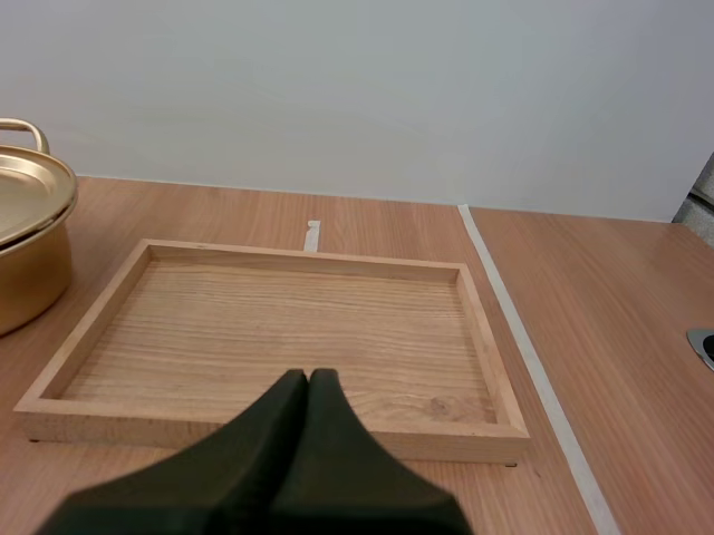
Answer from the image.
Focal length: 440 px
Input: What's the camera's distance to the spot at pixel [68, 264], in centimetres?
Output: About 31.4 centimetres from the camera.
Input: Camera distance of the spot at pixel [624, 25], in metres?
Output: Approximately 0.398 metres.
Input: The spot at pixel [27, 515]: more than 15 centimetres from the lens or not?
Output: Yes
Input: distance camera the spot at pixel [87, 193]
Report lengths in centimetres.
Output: 43.7 centimetres, roughly.
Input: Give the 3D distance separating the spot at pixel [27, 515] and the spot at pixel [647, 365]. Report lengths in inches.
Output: I'd say 15.1 inches.
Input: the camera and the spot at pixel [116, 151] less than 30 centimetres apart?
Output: No
